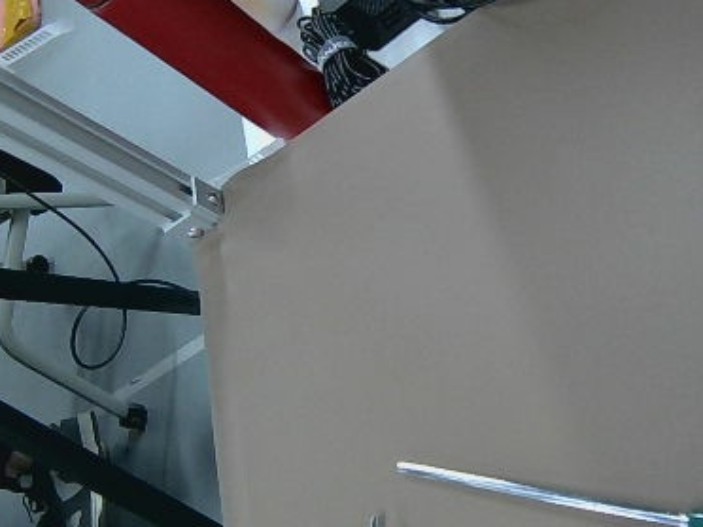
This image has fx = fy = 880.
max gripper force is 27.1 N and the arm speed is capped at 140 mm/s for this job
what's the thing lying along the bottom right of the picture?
a thin, shiny silver rod or tube
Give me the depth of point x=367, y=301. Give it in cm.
51.9 cm
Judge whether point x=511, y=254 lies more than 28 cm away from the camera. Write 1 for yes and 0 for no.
1
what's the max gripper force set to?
27.1 N
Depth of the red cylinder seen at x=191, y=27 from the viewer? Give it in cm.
60.7 cm
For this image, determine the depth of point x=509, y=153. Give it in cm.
49.1 cm
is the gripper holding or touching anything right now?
not that i can see, no gripper fingers are clearly in view
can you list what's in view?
a tan surface, a shiny rod, a red cylindrical object, bundled black cables, a metal rail, black bars, a pale metal frame
